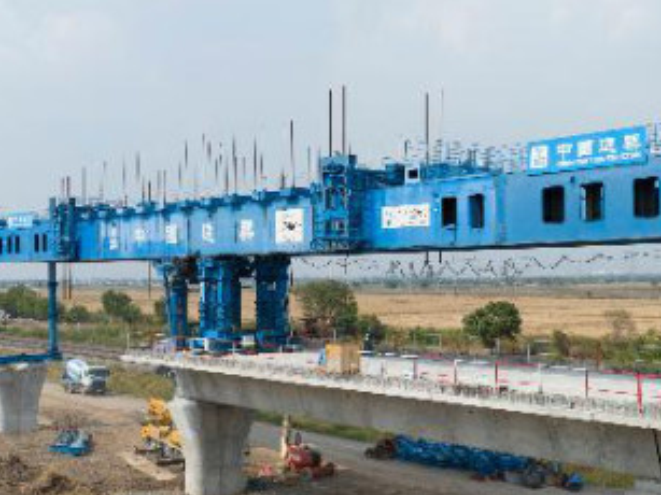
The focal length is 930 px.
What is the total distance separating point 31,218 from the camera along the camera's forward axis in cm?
5146

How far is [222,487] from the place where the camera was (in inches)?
1603

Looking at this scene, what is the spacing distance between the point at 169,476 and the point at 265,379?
42.9ft

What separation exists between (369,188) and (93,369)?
48658mm

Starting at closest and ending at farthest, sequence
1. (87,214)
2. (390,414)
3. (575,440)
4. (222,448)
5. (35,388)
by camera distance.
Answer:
1. (575,440)
2. (390,414)
3. (222,448)
4. (87,214)
5. (35,388)

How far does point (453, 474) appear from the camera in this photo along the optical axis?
44.4 meters

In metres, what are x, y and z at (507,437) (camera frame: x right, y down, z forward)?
(5.27, 5.69, 27.53)

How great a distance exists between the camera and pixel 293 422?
2401 inches

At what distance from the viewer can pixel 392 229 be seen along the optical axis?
109 ft

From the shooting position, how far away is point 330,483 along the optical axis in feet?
142

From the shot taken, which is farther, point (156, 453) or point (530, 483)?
point (156, 453)

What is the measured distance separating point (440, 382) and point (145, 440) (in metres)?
27.5

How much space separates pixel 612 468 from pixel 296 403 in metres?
13.9

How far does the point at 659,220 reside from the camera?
25.6 metres

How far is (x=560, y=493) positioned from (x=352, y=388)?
1522 cm

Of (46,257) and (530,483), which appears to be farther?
(46,257)

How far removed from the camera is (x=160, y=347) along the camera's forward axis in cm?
4176

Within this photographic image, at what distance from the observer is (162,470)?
46.6 metres

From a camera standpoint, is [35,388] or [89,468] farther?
[35,388]

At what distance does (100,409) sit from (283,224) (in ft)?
117

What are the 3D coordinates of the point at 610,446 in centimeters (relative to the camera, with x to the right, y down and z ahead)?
(745, 531, 2453)

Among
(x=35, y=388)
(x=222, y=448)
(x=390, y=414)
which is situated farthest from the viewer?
(x=35, y=388)

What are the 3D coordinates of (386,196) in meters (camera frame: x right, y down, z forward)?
(2.02, -1.82, 33.60)
